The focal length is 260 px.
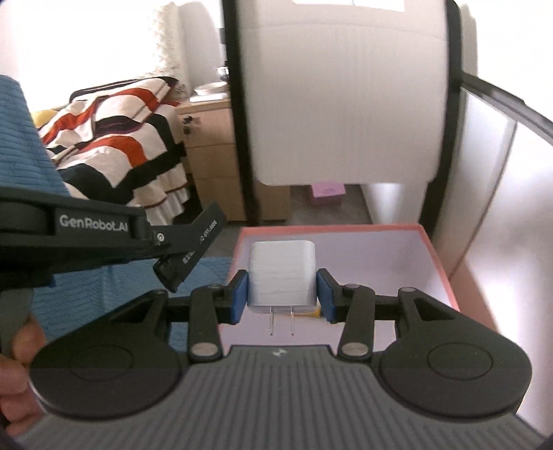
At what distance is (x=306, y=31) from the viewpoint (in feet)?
0.880

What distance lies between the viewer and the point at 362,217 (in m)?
1.161

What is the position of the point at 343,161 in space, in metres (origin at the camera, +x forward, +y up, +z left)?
(0.369, 0.080, -0.093)

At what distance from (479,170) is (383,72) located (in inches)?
7.61

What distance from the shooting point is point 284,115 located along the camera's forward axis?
1.097 feet

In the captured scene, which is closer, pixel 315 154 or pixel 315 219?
pixel 315 154

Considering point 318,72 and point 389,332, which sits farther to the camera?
point 389,332

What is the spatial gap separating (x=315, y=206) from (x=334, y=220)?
12.8 centimetres

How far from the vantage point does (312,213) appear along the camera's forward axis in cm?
122.6

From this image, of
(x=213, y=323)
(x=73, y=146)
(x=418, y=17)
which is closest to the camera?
(x=213, y=323)

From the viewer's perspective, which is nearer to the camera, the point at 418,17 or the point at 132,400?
the point at 132,400

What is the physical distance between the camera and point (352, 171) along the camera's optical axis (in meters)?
0.377

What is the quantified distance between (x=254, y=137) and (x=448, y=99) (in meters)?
0.299

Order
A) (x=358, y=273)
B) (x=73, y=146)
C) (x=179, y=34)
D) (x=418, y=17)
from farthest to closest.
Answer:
1. (x=179, y=34)
2. (x=73, y=146)
3. (x=358, y=273)
4. (x=418, y=17)

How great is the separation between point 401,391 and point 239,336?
1.253 feet

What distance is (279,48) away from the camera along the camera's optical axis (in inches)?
11.13

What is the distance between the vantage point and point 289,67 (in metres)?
0.297

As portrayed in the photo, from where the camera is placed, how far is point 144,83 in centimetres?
91.5

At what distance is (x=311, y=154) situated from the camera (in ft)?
1.197

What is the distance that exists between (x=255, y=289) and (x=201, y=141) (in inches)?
35.96

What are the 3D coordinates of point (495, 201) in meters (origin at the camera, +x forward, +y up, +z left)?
(0.254, 0.018, -0.288)

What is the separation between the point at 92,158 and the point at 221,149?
491 mm

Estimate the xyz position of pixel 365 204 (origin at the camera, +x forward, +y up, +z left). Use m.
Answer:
(1.215, 0.055, -0.420)
